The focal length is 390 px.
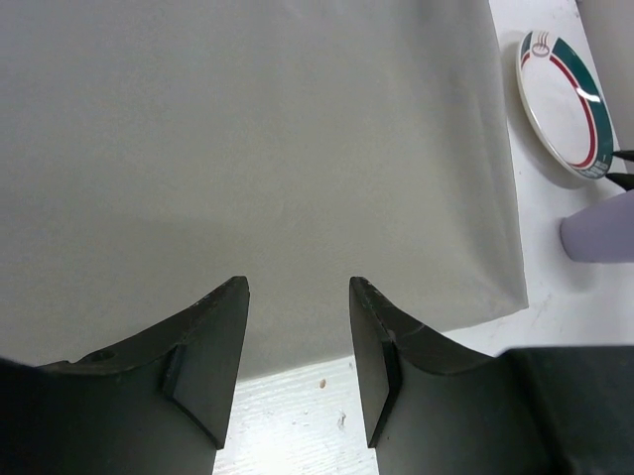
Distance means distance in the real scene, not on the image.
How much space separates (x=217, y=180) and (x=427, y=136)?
197 millimetres

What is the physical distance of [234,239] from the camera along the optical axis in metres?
0.231

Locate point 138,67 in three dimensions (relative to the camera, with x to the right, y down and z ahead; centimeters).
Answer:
(-10.3, -9.7, 22.3)

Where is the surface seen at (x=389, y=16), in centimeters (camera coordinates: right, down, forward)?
(6.5, -19.9, 35.0)

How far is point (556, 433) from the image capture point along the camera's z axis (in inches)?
1.24

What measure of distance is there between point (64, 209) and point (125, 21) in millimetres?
120

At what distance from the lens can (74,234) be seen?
0.192 meters

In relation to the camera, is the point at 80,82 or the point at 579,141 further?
the point at 579,141

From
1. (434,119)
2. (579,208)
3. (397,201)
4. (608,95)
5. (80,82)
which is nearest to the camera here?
(80,82)

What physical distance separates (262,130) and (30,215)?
0.451 ft

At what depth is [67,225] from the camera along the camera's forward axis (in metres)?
0.191

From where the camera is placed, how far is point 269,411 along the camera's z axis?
0.742ft

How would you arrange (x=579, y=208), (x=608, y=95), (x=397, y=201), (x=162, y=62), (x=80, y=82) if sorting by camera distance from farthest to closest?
(x=608, y=95) → (x=579, y=208) → (x=397, y=201) → (x=162, y=62) → (x=80, y=82)

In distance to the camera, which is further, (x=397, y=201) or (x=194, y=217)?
(x=397, y=201)

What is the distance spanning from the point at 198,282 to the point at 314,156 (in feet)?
0.386

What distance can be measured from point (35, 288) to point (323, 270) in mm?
157

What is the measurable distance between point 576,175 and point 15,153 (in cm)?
53.1

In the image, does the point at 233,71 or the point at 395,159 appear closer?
the point at 233,71

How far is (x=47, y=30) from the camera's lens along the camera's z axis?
0.680ft

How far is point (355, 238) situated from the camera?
27.8 cm

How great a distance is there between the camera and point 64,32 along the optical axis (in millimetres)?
211

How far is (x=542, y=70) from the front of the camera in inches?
20.15

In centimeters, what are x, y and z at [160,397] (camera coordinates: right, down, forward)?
(-2.7, 2.8, 6.6)
